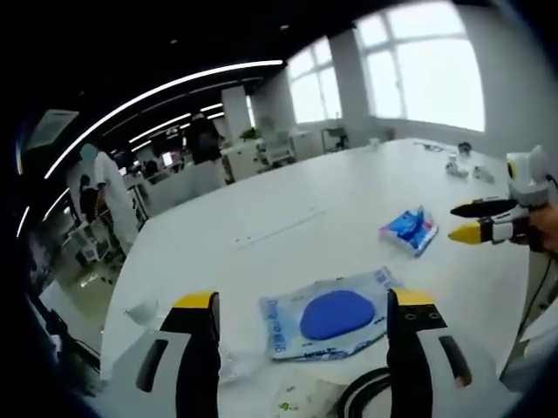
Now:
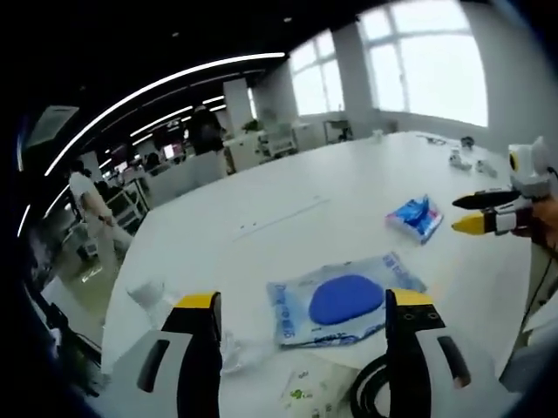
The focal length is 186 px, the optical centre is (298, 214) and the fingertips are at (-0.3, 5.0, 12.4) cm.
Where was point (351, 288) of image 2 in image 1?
[342, 304]
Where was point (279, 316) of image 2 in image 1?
[270, 331]
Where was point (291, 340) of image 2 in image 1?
[282, 354]
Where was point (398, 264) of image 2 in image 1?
[390, 279]
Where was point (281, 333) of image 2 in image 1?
[272, 347]
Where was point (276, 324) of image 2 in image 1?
[268, 338]
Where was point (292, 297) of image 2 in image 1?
[284, 312]
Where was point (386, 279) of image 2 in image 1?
[378, 294]
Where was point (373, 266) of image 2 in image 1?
[365, 281]
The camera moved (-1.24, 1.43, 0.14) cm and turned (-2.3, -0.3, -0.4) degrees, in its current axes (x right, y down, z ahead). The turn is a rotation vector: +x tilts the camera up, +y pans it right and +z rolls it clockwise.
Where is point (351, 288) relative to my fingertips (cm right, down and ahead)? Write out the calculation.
Match in image 1: (342, 304)
Lens distortion: small
With the camera's turn undone = (342, 304) rotated by (2.3, 0.3, 0.4) degrees = (342, 295)
Disparity in x = 342 − 351 = -9 px, too small to triangulate
Depth by eye ≈ 25.3 cm
Right of the camera ≈ 7.9 cm
Down from the camera ≈ 11.0 cm
From the fingertips = (right, down, depth) − fingertips = (7.9, 11.0, 25.3) − (-0.3, 5.0, 12.4) = (8.2, 6.0, 12.9) cm
Between the fingers? no
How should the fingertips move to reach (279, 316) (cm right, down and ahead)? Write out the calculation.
Match in image 1: (270, 331)
Lens distortion: too large to triangulate
Depth by eye ≈ 22.3 cm
Right of the camera ≈ -2.6 cm
Down from the camera ≈ 13.8 cm
From the fingertips = (right, down, depth) − fingertips = (-2.6, 13.8, 22.3) − (-0.3, 5.0, 12.4) = (-2.3, 8.8, 9.9) cm
Between the fingers? no
